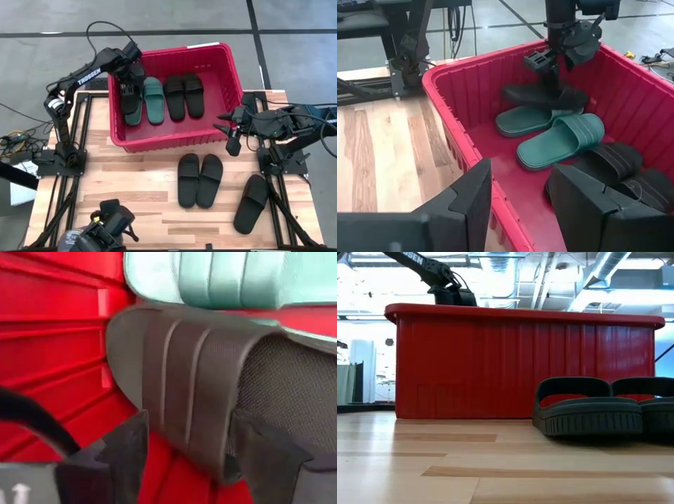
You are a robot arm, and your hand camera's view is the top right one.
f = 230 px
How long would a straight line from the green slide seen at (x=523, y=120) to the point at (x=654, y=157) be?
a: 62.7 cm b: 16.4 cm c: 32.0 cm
c
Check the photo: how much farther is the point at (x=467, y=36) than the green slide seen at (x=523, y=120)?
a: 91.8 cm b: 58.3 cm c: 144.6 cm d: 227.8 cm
d
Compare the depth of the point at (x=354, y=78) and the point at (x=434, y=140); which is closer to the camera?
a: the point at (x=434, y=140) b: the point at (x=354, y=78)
a
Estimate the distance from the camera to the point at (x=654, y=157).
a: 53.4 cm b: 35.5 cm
a
